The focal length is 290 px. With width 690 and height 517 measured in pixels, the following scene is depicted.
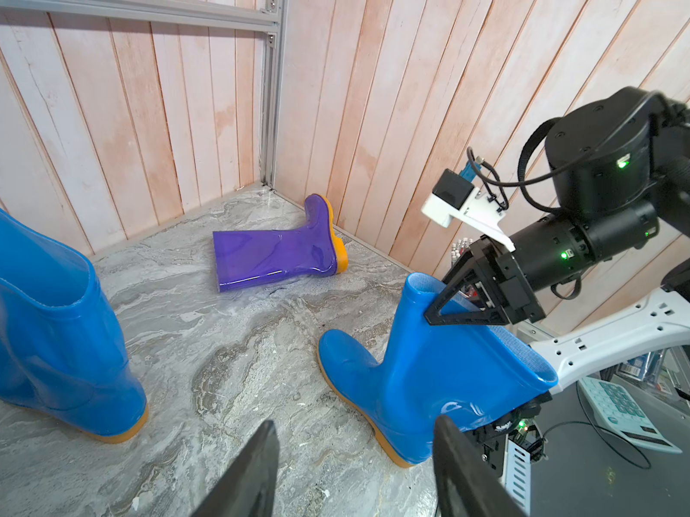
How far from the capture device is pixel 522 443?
0.485 meters

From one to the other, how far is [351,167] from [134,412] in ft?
2.123

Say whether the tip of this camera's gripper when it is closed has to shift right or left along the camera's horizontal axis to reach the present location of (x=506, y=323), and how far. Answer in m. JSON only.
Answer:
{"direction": "right", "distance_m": 0.150}

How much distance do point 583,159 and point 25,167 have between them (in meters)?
0.687

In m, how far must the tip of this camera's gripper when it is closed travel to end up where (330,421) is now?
0.401

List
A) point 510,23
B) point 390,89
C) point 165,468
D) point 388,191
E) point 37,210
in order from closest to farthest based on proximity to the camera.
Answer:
point 165,468 < point 37,210 < point 510,23 < point 390,89 < point 388,191

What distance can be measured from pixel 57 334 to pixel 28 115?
0.387m

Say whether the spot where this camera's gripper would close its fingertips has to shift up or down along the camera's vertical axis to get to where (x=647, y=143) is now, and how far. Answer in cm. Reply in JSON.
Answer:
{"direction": "up", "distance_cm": 12.7}

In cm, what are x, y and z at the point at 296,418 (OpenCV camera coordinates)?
(-7.2, 22.9, 44.0)

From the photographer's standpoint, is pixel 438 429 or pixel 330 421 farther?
pixel 330 421

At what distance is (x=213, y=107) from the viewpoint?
0.673 metres

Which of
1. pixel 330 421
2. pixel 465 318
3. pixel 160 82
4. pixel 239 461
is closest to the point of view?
pixel 239 461

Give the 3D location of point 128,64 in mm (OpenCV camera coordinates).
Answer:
(-359, -303, 503)

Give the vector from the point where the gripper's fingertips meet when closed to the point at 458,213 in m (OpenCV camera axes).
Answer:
(0.105, -0.093, 0.180)

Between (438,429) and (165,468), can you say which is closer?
(438,429)

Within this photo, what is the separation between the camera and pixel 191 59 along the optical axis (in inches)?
23.12

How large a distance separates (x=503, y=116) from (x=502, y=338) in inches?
18.73

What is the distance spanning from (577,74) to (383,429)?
64.9 cm

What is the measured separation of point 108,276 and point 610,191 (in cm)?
70.4

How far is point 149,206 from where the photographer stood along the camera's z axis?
0.640 m

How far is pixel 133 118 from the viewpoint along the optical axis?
0.546m

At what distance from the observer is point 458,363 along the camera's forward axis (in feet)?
1.031

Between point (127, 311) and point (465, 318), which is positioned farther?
point (127, 311)

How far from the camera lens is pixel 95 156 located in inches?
20.36

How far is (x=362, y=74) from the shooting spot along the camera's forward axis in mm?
665

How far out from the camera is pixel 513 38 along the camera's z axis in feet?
1.698

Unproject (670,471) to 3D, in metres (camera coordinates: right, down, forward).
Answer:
(0.610, 0.372, 0.509)
